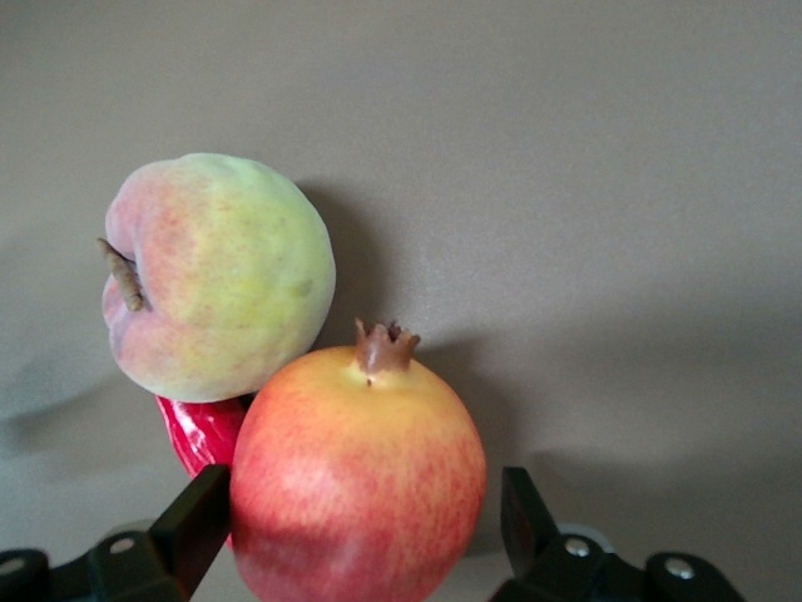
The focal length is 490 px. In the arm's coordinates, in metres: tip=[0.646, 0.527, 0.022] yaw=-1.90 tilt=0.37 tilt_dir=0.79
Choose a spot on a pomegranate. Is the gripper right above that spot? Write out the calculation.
Pomegranate: pixel (357, 464)
Where the gripper would land: (372, 479)
Gap right in the picture ~ 0.015 m (measured parallel to the ground, though from here the point appears left of the landing spot)
Gap up in the picture ~ 0.019 m
Picture right, in the arm's axes = (cos(yaw), sin(yaw)) = (cos(-1.90), sin(-1.90)) = (-0.323, -0.946)
Picture up, in the arm's axes = (-sin(yaw), cos(yaw)) = (0.946, -0.323)
Move = gap right * picture right + gap up * picture up = 0.015 * (-0.323, -0.946) + 0.019 * (0.946, -0.323) = (0.013, -0.020) m
New position = tip + move = (0.646, 0.527) + (0.013, -0.020) = (0.659, 0.507) m
Distance to move = sqrt(0.013**2 + (-0.020)**2) = 0.024 m
Lined up (within 0.02 m)? 0.024 >= 0.02, so no
